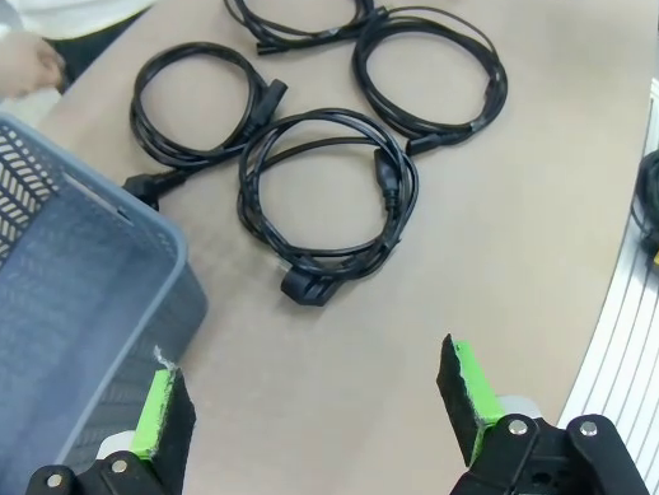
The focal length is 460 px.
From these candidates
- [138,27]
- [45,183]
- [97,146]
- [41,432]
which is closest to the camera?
[41,432]

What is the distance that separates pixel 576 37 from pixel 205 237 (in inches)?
20.90

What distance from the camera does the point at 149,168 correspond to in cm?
41.5

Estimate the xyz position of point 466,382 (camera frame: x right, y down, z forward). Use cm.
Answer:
(3.7, 3.6, 11.8)

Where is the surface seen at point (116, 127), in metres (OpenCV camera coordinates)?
(-0.218, -0.123, 0.429)

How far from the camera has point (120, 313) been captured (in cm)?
36.5

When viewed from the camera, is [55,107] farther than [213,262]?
Yes

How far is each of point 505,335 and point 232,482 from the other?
0.856 feet

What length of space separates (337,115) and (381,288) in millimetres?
163

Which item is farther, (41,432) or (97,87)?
(97,87)

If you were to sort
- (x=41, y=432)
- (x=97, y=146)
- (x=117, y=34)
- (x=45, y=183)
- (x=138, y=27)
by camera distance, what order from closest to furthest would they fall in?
(x=41, y=432)
(x=45, y=183)
(x=97, y=146)
(x=138, y=27)
(x=117, y=34)

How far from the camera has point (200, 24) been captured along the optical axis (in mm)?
479

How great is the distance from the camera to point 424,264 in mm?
397

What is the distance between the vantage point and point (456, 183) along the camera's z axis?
0.43m

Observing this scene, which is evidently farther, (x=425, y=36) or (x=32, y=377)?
(x=425, y=36)

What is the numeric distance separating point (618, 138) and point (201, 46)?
0.49m

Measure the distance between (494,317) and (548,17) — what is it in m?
0.42

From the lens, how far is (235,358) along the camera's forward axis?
14.27 inches

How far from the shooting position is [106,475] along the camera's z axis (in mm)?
87

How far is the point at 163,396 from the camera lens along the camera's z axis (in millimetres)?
120

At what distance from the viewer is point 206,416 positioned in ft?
1.13

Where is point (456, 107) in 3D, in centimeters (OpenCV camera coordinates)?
(13.2, -14.6, 45.6)

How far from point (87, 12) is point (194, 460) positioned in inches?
20.40
